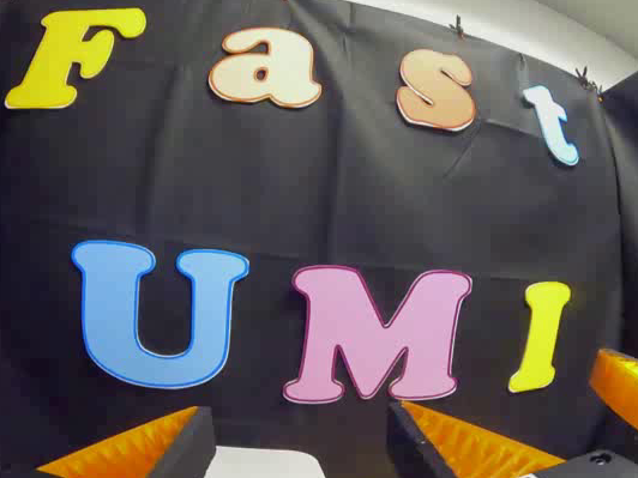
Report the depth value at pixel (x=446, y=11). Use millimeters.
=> 984
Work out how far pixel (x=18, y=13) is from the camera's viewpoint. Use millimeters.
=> 605
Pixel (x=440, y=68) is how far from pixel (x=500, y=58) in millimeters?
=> 216
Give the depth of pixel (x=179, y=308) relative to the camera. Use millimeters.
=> 657
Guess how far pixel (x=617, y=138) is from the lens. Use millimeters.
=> 880
